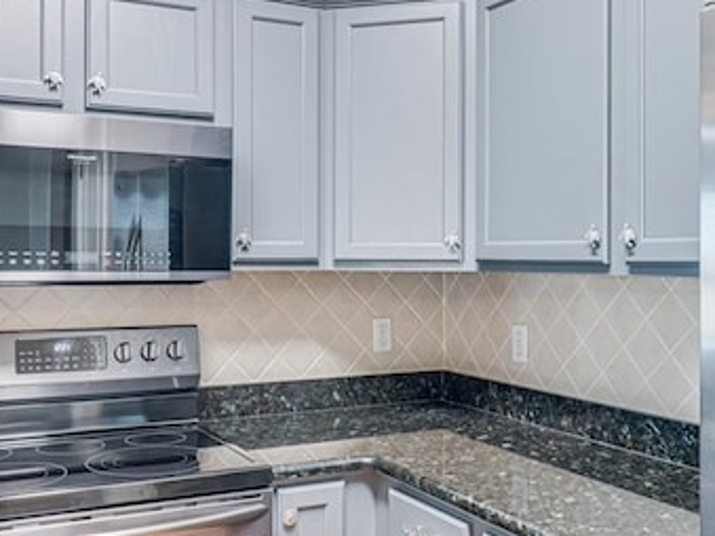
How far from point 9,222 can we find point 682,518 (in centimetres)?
159

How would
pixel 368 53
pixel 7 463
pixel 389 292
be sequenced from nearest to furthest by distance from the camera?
pixel 7 463 → pixel 368 53 → pixel 389 292

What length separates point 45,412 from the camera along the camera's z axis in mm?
2329

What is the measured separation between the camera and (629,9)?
6.02 ft

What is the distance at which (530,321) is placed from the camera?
2.58 meters

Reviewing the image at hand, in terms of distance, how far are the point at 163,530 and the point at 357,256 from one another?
3.02ft

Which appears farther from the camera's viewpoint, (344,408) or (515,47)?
(344,408)

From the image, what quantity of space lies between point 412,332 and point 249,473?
1053 mm

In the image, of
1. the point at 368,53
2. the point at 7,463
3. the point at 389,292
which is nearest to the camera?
the point at 7,463

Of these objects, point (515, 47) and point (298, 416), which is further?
point (298, 416)

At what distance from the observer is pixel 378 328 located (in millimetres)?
2855

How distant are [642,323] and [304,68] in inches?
44.9

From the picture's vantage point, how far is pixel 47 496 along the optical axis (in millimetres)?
1794

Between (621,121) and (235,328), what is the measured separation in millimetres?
1320

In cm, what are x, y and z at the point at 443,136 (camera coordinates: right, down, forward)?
(24, -37, 239)

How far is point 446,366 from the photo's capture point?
2.97 meters

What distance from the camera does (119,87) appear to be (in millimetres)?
2180

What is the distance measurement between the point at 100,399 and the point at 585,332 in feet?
4.45

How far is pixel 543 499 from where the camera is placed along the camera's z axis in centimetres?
179

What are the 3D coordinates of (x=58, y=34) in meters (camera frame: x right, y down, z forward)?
(-0.74, -0.57, 2.12)

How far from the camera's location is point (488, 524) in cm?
178

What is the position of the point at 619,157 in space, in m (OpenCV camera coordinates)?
(0.56, -0.24, 1.84)
